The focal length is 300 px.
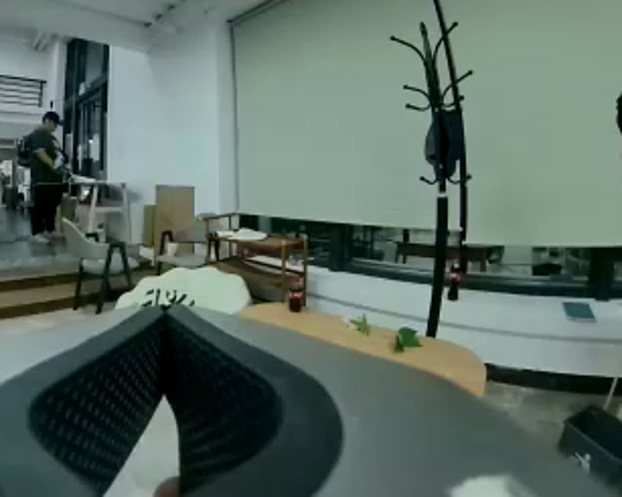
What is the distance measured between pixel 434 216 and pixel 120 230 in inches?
118.25

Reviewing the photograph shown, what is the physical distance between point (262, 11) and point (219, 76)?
67.9 cm

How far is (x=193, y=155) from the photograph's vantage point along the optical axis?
2.559 meters

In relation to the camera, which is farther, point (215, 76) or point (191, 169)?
point (191, 169)

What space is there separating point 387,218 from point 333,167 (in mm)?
488

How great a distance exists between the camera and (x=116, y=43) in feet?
7.337

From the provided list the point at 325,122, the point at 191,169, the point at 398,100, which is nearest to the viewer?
the point at 398,100

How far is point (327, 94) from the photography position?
2.062 meters

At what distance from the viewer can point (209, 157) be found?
245.7cm

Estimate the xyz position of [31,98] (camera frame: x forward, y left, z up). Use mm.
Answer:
(3633, 5096, 2664)

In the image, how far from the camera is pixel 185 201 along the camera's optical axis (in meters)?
2.700

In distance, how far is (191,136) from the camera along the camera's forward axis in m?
2.538

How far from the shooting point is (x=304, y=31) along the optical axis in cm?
200.7

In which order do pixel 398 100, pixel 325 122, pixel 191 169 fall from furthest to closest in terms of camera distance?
1. pixel 191 169
2. pixel 325 122
3. pixel 398 100

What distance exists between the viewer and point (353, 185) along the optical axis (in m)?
2.126

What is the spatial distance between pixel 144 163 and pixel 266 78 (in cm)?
173.3

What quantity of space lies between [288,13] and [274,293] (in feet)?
6.965

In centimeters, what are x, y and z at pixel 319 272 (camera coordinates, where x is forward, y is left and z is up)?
(230.0, -5.7, -16.7)

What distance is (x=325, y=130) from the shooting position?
2.135 metres

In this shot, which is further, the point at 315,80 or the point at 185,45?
the point at 185,45

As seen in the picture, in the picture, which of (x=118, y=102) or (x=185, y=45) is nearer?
(x=185, y=45)

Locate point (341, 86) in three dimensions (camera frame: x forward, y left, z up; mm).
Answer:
(2001, -271, 1057)

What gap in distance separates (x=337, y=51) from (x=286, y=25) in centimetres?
52.4
